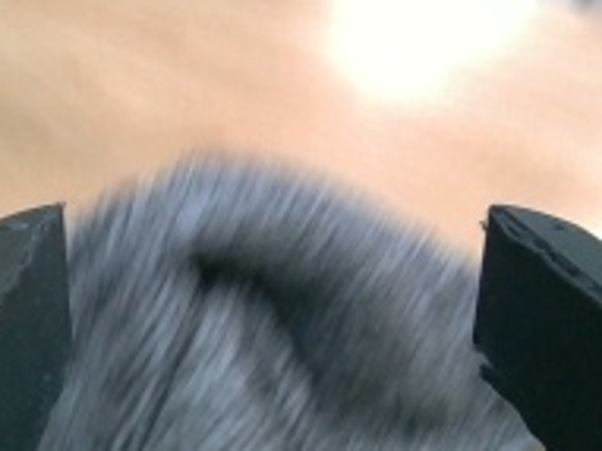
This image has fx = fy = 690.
Camera-to-fluffy cloth located at (x=247, y=354) range?
A) 0.160 metres B) 0.079 metres C) 0.039 metres D) 0.019 metres
Answer:
A
Give the depth of the spot at pixel (x=241, y=96) relative to the camera.
A) 0.070 metres B) 0.033 metres C) 0.306 metres D) 0.146 metres
Answer:
C
whether the spot at pixel (x=458, y=414) is farther from the viewer than the spot at pixel (x=364, y=99)
A) Yes B) No
Answer:
B
